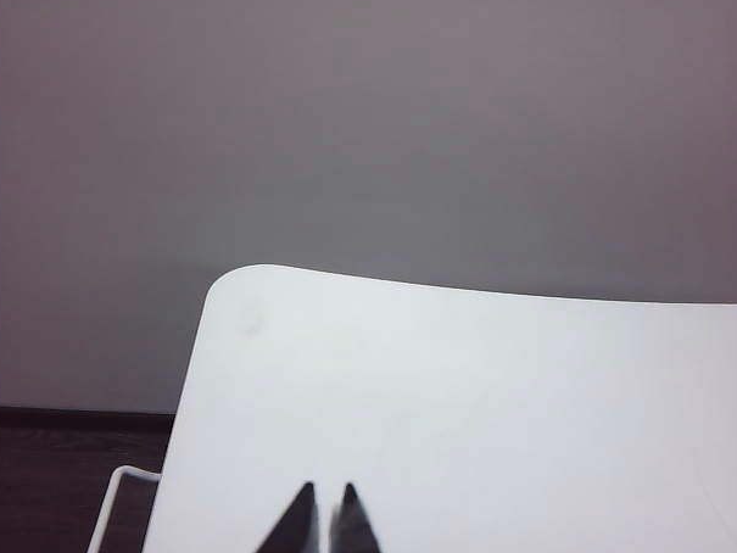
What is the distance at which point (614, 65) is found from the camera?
2.350 feet

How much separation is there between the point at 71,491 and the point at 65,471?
0.047 m

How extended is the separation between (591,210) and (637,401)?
0.497m

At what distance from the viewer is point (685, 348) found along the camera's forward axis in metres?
0.470

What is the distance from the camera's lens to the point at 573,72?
2.366ft

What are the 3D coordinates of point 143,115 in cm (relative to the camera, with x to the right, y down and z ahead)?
(-29.8, -21.4, 74.7)

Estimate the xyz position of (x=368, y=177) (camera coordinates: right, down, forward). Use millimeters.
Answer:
(0, -145, 808)

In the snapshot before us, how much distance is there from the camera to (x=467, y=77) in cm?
72.3

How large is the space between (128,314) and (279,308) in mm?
616

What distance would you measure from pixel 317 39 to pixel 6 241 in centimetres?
57.2

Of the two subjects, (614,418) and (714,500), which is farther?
(614,418)

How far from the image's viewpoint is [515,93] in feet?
2.419

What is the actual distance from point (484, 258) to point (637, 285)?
0.275m

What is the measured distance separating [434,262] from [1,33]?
652 mm

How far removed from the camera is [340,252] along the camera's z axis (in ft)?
2.909

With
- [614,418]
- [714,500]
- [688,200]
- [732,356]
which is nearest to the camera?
[714,500]

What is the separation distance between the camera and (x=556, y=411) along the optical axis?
1.288 feet

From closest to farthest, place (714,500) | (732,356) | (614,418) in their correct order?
(714,500)
(614,418)
(732,356)

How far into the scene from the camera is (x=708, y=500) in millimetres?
345

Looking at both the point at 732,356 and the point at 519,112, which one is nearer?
the point at 732,356

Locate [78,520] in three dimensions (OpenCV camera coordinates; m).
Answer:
(-0.508, 0.429, 0.981)

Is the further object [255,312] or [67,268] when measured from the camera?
[67,268]

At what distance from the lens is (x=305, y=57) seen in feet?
2.317
